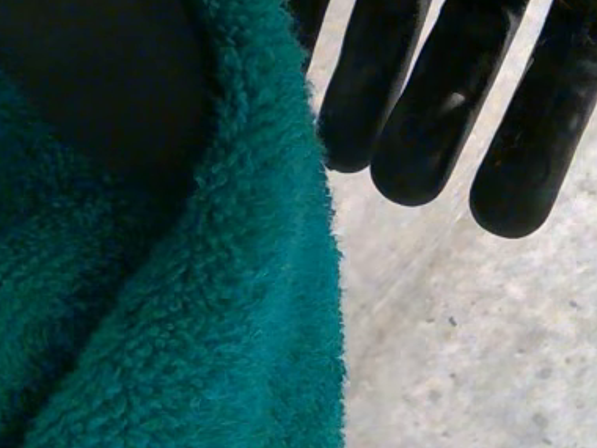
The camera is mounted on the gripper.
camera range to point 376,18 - 15.1 cm
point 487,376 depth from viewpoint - 62.6 cm
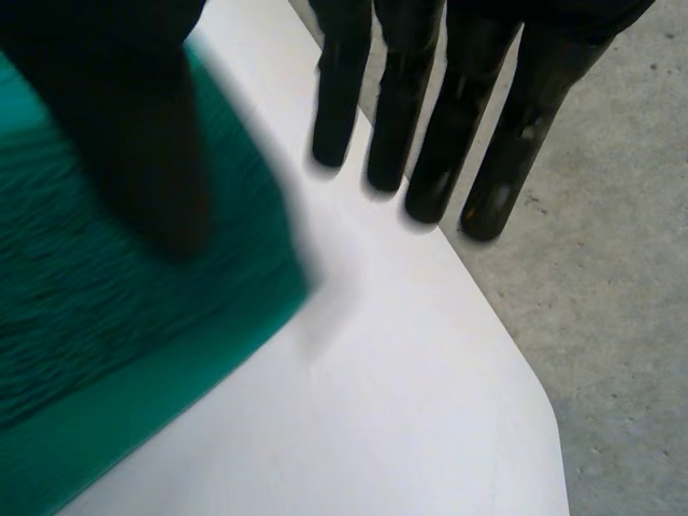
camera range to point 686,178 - 44.6 cm
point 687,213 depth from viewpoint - 45.6 cm
